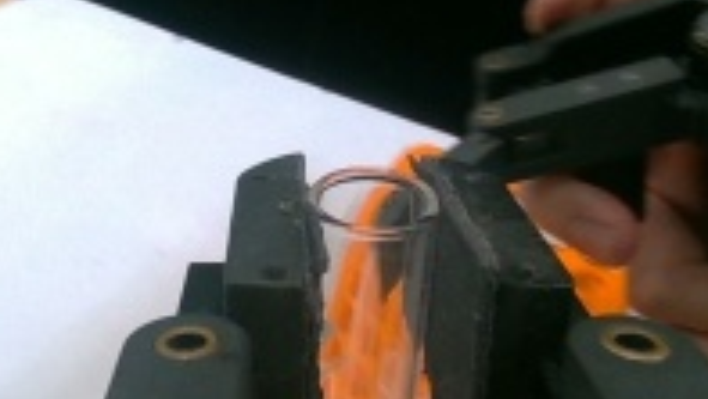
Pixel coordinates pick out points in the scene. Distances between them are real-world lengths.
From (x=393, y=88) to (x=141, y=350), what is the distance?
1163mm

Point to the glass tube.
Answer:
[368, 375]

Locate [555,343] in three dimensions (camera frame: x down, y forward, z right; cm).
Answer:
(1.5, 8.0, 2.0)

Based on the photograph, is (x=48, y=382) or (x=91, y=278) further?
(x=91, y=278)

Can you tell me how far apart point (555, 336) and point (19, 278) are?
0.32 metres

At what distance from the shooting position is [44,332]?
0.32 metres

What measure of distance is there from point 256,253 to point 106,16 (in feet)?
1.80

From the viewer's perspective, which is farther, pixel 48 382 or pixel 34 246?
pixel 34 246

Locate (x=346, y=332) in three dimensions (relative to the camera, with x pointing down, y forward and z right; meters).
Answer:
(0.015, 0.091, -0.001)

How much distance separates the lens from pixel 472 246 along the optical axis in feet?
0.28

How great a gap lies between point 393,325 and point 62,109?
42.3cm

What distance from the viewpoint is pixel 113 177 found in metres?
0.42

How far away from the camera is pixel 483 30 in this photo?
111.8 cm

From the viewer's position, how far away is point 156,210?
0.41 meters

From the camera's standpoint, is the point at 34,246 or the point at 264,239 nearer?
the point at 264,239

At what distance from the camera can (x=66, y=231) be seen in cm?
37.8

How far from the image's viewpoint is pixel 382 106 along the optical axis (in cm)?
123.7

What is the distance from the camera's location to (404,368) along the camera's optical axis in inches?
3.74
